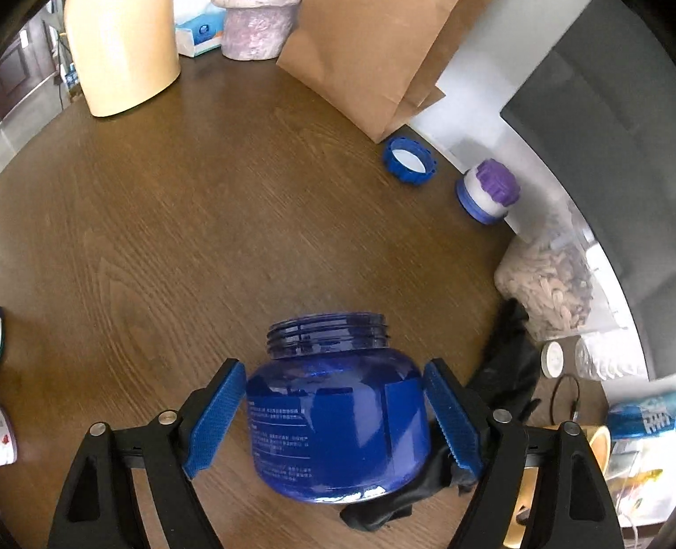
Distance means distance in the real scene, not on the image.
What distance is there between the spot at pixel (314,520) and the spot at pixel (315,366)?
approx 13.7 centimetres

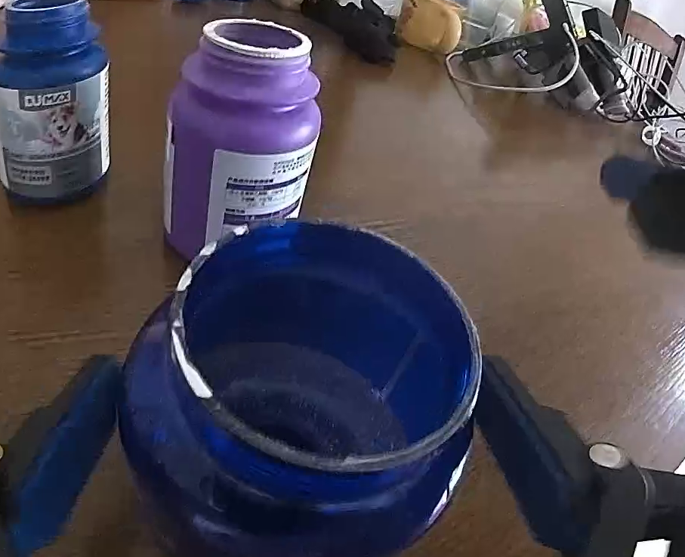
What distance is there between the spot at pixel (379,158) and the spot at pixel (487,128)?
approx 16.8 centimetres

